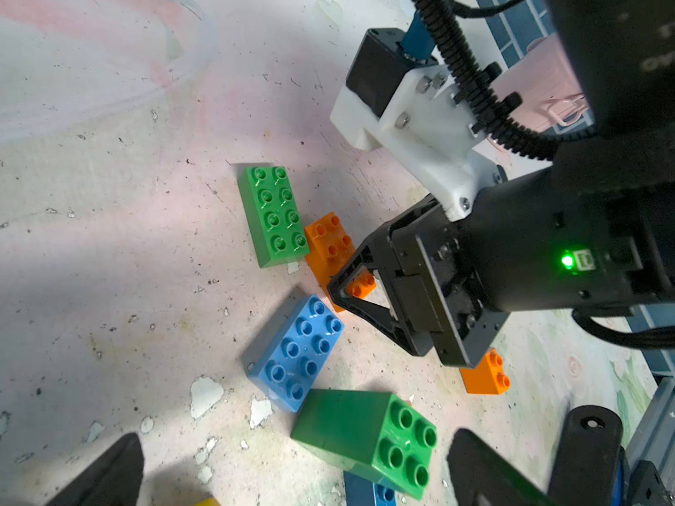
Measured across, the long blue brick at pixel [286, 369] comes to 1.3 in.
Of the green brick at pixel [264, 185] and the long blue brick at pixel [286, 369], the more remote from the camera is the green brick.
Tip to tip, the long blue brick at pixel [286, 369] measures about 2.5 in.
